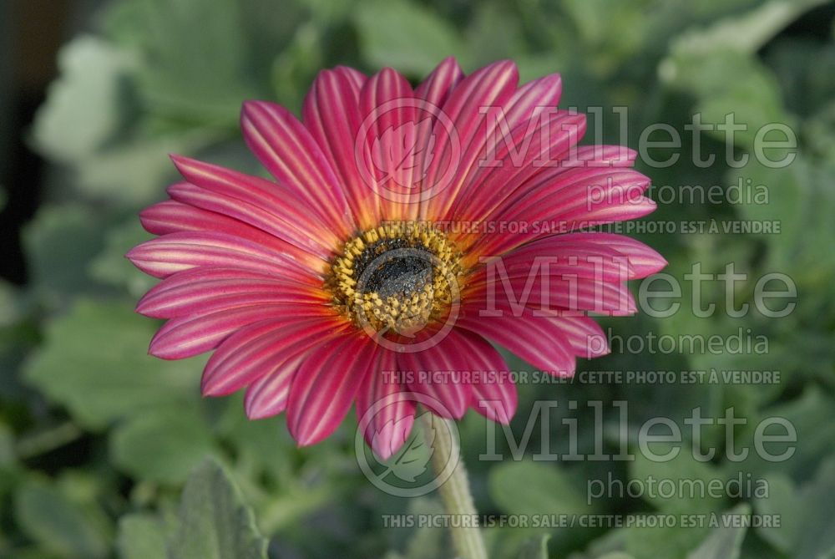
straight-line distance the pink petal located at (218, 256) to the yellow pollen ring located at (395, 276):
3.6 cm
straight-line distance pixel (776, 429) to pixel (596, 374):
3.7 cm
deeper object, the pink petal located at (218, 256) vs pixel (596, 374):
Pixel (596, 374)
pixel (359, 282) distance to camera:
22.2 cm
